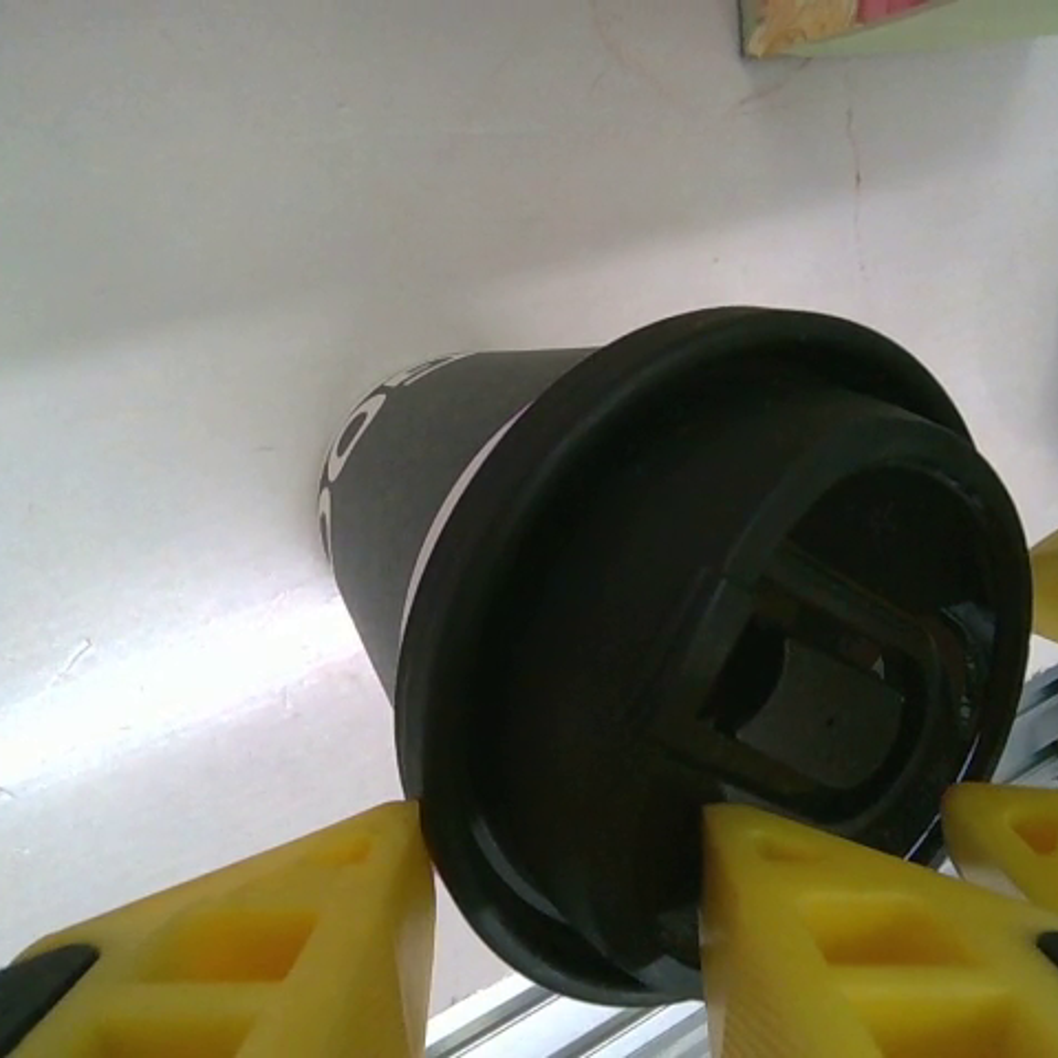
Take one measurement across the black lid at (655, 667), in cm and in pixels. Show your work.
Actual size ≈ 7.0 cm
Edge pixels: (424, 805), (989, 471)
Apparent size = √((989 − 424)² + (805 − 471)²) = 656 px
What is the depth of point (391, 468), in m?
0.135
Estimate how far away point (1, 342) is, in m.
0.154
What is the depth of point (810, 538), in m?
0.090
